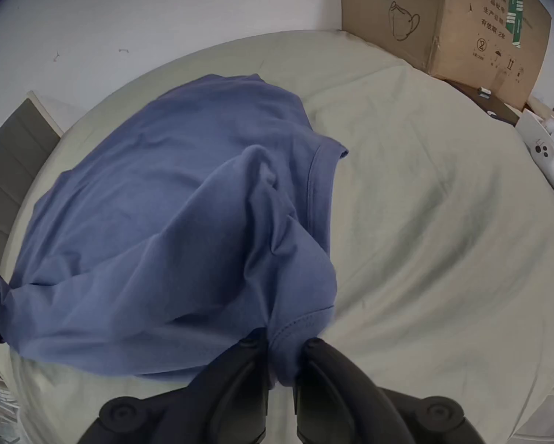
Q1. Measured from the camera, is pixel <152, 98> farther than pixel <239, 239>?
A: Yes
B: No
A1. A

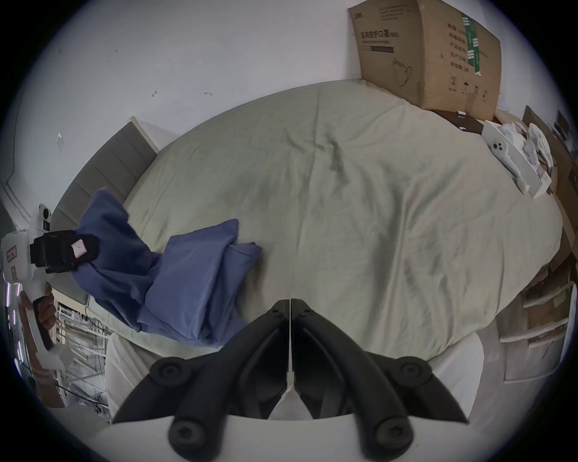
Q2. Measured from the camera, is pixel <286, 251> farther than pixel <403, 265>?
A: Yes
B: No
A2. A

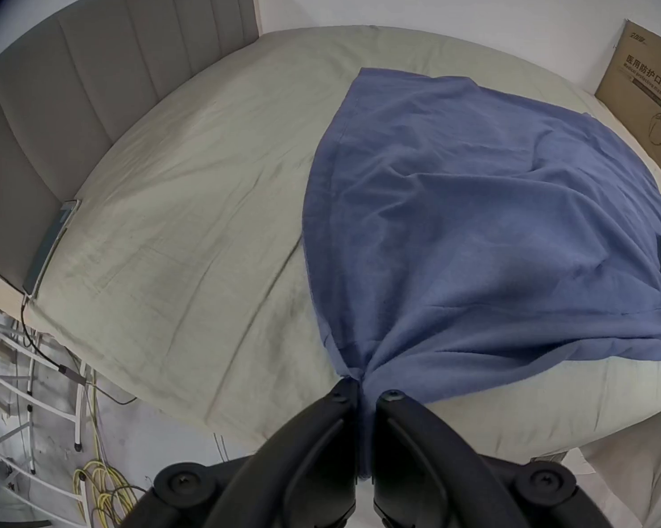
Q3. Measured from the camera, is pixel <405, 425> farther than pixel <361, 215>?
A: No
B: Yes
A3. A

